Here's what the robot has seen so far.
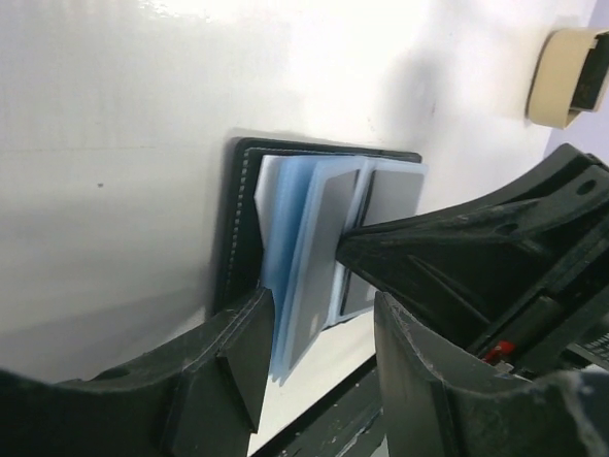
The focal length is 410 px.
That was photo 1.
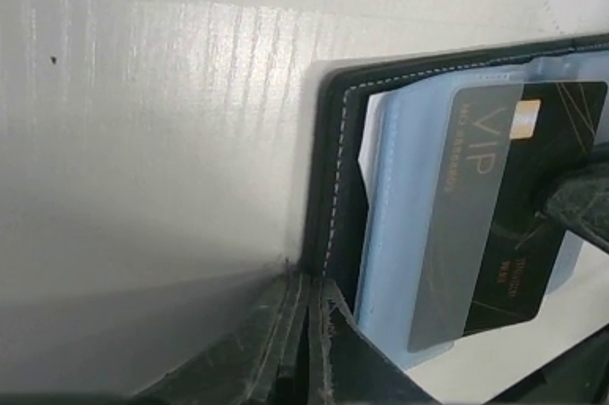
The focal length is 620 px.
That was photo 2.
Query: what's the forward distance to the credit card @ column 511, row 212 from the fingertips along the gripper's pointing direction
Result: ~41 millimeters
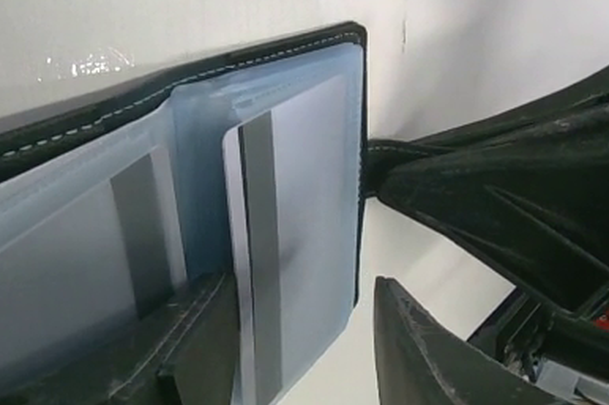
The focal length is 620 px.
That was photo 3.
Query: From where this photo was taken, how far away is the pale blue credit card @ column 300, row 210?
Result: ~171 millimeters
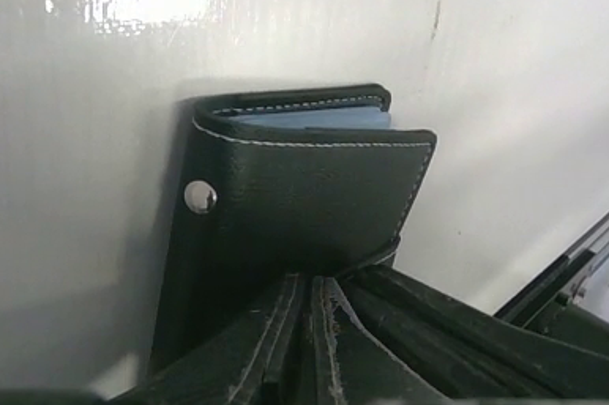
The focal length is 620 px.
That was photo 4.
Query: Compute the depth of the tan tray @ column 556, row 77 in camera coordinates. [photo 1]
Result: ~428 millimeters
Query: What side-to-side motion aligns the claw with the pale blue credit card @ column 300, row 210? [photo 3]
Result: left by 2 millimeters
